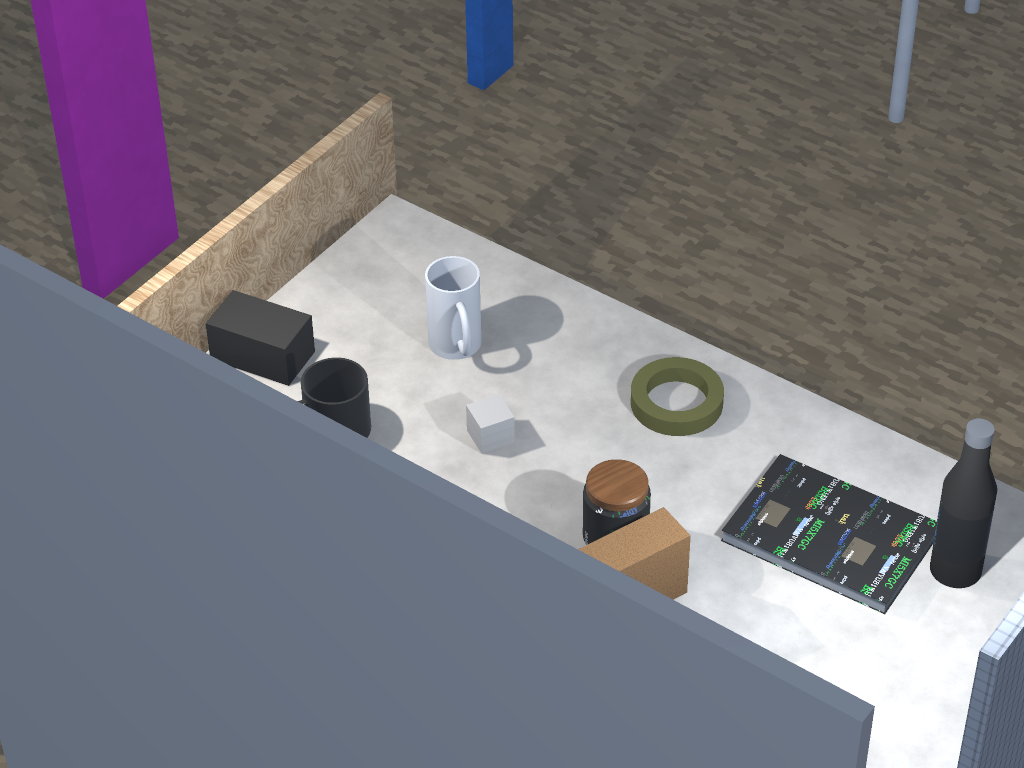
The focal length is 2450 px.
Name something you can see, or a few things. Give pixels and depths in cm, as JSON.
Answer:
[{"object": "jar", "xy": [613, 498], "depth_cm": 277.9}]

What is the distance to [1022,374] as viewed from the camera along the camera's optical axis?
398.9 centimetres

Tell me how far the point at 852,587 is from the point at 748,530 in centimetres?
14.3

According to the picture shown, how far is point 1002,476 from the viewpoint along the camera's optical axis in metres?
3.827

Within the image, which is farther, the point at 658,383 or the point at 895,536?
the point at 658,383

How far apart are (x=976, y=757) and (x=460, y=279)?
99.1cm

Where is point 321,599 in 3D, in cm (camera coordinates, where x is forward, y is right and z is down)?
(238.8, -18.6, 21.0)

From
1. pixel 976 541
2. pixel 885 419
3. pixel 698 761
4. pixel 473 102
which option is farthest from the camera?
pixel 473 102

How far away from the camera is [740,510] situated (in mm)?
2869

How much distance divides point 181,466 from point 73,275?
1.857 metres

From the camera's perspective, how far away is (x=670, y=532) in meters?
2.738

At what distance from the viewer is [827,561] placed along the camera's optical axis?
9.222 ft

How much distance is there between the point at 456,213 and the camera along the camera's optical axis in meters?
4.293

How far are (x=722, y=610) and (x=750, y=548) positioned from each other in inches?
3.73

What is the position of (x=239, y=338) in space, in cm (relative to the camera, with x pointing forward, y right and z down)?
(303.4, -33.8, -5.6)

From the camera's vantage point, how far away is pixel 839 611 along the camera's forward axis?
2.782m

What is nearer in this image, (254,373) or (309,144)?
(254,373)

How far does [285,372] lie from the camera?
303.8 cm
